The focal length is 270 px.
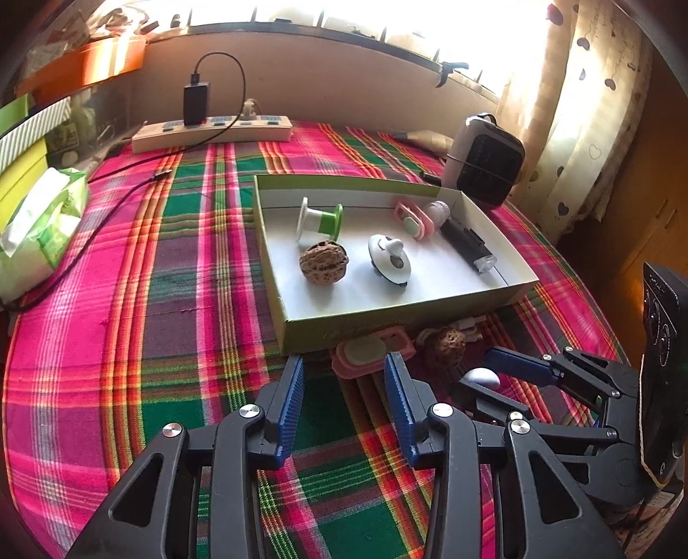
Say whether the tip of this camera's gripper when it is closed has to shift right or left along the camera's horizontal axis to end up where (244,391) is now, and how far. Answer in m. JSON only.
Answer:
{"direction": "left", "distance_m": 0.052}

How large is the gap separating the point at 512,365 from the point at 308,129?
47.8 cm

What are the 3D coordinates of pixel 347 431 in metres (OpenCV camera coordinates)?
(0.002, 0.073, 0.125)

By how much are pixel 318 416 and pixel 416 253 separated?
0.17m

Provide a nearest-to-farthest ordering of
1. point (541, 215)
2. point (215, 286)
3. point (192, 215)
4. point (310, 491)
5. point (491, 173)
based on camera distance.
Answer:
point (310, 491)
point (215, 286)
point (192, 215)
point (491, 173)
point (541, 215)

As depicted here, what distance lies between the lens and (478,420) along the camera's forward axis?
122mm

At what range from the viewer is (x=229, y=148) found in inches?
11.85

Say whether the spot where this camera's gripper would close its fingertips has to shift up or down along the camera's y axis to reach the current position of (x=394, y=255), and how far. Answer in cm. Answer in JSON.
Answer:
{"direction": "up", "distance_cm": 6.2}

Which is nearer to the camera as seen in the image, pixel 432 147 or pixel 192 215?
pixel 192 215

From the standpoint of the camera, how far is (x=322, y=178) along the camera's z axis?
0.718 feet

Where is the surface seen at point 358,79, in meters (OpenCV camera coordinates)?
(0.031, -0.456, 0.433)

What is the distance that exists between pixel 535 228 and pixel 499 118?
291 millimetres

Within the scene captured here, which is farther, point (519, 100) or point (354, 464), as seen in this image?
point (519, 100)

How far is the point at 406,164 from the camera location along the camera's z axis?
1.332 feet

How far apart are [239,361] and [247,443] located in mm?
75

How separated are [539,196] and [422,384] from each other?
0.94m

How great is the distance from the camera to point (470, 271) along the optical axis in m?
0.24

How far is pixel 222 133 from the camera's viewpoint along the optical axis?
0.30 m

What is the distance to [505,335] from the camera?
0.651 feet

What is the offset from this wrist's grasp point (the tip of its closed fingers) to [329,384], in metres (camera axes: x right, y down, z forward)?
(-0.008, 0.016, 0.009)

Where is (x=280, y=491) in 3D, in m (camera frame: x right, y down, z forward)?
(-0.030, 0.094, 0.097)

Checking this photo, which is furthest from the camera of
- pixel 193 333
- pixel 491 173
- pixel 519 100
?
pixel 519 100

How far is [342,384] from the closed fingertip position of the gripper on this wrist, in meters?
0.02

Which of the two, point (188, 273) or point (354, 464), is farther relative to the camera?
point (188, 273)

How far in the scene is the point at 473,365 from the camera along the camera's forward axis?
17.1 centimetres

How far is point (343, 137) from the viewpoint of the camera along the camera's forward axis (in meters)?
0.42

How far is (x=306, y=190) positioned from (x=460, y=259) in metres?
0.16
